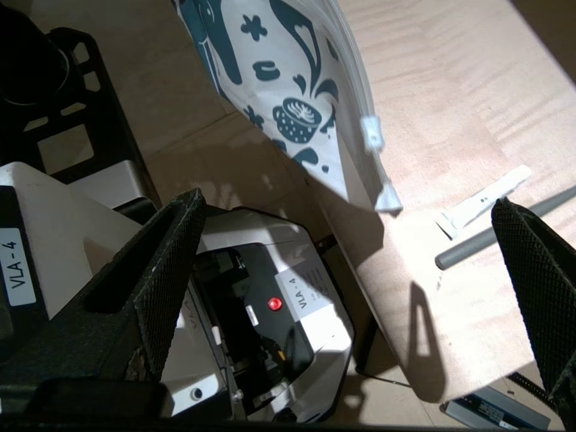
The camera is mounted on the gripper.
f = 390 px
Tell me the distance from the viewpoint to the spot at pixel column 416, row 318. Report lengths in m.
Estimated at 0.256 metres.
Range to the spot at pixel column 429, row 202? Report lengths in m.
0.271 metres or so.
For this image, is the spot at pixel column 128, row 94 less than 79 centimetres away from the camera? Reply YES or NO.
NO
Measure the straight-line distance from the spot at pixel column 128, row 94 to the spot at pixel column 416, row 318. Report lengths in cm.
About 128.8 centimetres.
